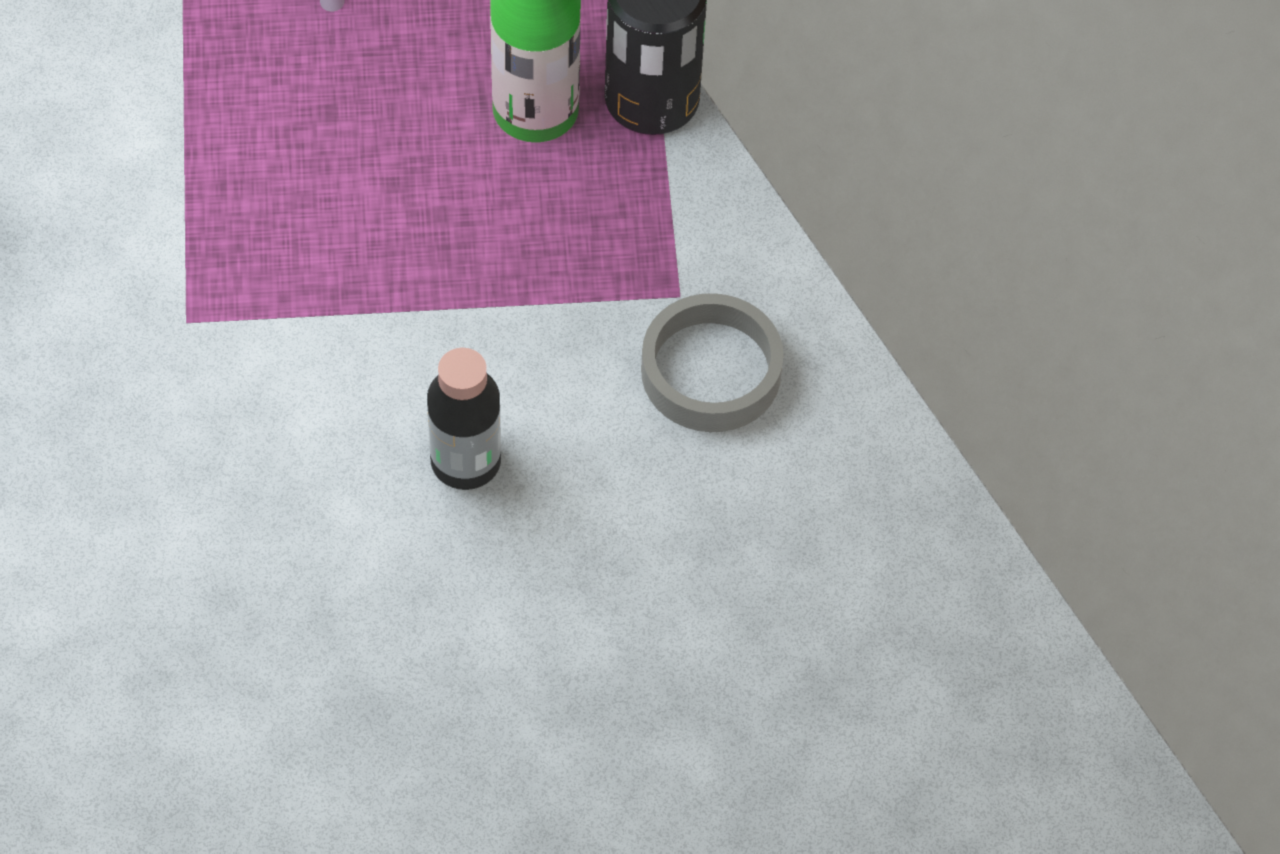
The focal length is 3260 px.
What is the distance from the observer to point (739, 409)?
2.103 m

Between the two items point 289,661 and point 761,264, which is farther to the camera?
point 761,264

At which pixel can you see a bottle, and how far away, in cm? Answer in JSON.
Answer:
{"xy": [464, 421], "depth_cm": 202.5}

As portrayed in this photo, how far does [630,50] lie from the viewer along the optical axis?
2163mm

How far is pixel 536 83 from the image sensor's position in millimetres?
2178

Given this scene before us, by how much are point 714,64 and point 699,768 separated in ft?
3.925

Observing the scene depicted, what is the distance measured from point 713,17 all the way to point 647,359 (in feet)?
3.379

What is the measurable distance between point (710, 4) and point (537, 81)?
947 mm

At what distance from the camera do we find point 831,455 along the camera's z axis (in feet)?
6.941

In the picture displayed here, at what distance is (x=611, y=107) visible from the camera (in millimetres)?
2236

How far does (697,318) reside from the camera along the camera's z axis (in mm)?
2158

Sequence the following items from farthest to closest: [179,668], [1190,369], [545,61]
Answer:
[1190,369] → [545,61] → [179,668]

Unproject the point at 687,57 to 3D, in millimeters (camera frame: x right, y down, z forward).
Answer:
(32, -247, 2174)

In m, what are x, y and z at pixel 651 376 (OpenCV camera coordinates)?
(0.007, -0.033, 2.114)

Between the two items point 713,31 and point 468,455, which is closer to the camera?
point 468,455

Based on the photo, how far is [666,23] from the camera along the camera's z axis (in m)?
2.138

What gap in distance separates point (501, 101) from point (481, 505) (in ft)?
0.978

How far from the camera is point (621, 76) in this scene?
219.4 cm
